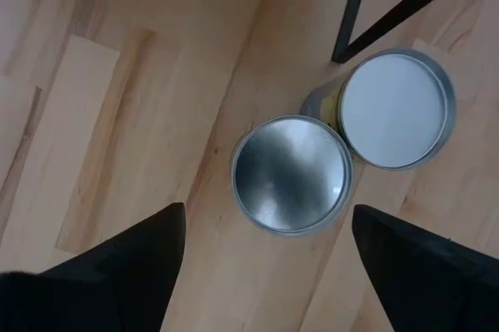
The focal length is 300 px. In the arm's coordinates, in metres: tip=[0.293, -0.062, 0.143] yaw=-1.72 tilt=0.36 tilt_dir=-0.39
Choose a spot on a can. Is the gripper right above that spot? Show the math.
Can: pixel (388, 104)
Where the gripper would land: (257, 202)
Offset right in the picture ≈ 0.075 m
Offset up in the picture ≈ 0.055 m
Picture right, in the arm's axes = (cos(yaw), sin(yaw)) = (cos(-1.72), sin(-1.72)) = (-0.149, -0.989)
Picture up, in the arm's axes = (-sin(yaw), cos(yaw)) = (0.989, -0.149)
Move = offset right × picture right + offset up × picture up = 0.075 × (-0.149, -0.989) + 0.055 × (0.989, -0.149) = (0.043, -0.082) m
Goal = tip + move = (0.293, -0.062) + (0.043, -0.082) = (0.336, -0.144) m
Length of the move = √(0.043² + (-0.082)²) = 0.093 m
Lined up (within 0.02 m)? 0.093 ≥ 0.02, so no
